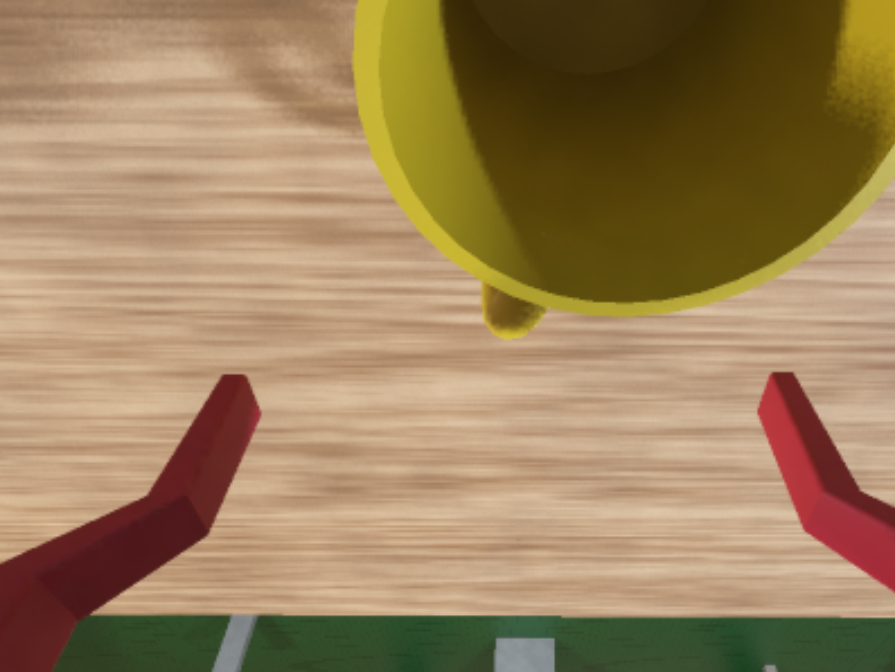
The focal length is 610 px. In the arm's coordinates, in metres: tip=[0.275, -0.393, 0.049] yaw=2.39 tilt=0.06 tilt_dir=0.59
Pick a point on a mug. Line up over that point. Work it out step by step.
Mug: at (657, 19)
Where the gripper would land: (518, 185)
Error right in the picture ≈ 0.036 m
Error up in the picture ≈ 0.053 m
Picture right, in the arm's axes = (cos(yaw), sin(yaw)) = (cos(2.39), sin(2.39)) = (-0.731, 0.683)
Picture up, in the arm's axes = (-sin(yaw), cos(yaw)) = (-0.683, -0.731)
Move = error right × picture right + error up × picture up = 0.036 × (-0.731, 0.683) + 0.053 × (-0.683, -0.731) = (-0.063, -0.014) m
New position = tip + move = (0.275, -0.393) + (-0.063, -0.014) = (0.212, -0.407) m
Distance to move = √((-0.063)² + (-0.014)²) = 0.065 m
Lined up already (within 0.02 m)? 0.065 ≥ 0.02, so no
